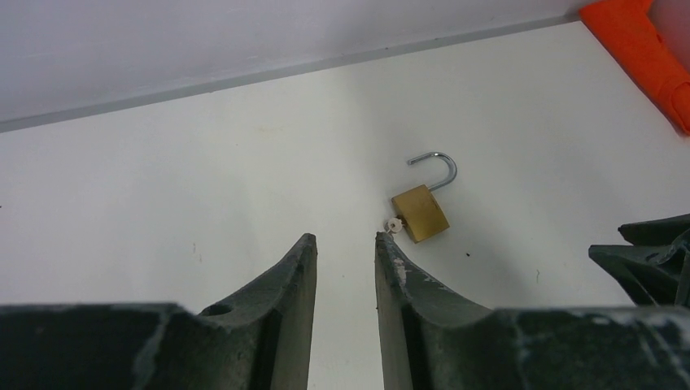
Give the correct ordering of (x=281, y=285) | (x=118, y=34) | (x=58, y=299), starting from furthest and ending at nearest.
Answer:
(x=118, y=34) > (x=58, y=299) > (x=281, y=285)

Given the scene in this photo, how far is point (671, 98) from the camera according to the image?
0.543 m

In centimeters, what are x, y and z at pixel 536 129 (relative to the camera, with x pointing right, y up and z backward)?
(28.3, 10.1, -53.2)

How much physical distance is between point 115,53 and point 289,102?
23.8 centimetres

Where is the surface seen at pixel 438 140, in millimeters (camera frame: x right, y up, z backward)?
(128, 81, -516)

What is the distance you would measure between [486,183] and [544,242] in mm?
107

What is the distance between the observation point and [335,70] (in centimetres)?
56.5

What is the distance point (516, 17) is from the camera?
0.621 metres

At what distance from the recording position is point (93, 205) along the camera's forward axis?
45.6cm

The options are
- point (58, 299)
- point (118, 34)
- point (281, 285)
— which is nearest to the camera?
point (281, 285)

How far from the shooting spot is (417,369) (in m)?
0.059

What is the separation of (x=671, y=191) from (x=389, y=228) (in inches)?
16.32

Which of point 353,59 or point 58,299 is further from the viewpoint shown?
point 353,59

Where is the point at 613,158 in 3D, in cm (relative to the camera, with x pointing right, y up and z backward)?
(39.0, 5.7, -51.6)

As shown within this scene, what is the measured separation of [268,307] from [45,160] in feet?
1.887

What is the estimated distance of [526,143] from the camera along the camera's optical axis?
1.709 feet

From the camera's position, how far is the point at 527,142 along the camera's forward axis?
521 mm

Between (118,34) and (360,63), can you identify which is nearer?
(118,34)

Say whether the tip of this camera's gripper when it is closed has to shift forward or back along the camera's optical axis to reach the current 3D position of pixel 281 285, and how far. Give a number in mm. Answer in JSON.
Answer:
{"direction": "back", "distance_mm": 59}

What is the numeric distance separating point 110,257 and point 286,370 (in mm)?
454

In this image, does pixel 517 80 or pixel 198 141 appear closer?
pixel 198 141

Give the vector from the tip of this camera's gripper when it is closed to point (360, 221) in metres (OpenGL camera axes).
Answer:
(0.014, -0.015, -0.313)

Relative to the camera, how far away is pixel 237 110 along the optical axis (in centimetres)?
52.5

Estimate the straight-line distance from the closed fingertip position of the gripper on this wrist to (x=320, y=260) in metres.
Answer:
0.299

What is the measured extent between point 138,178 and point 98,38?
0.183m

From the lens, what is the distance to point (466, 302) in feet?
0.266

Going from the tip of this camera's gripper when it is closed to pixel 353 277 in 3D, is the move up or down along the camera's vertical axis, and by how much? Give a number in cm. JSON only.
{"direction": "down", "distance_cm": 8.1}
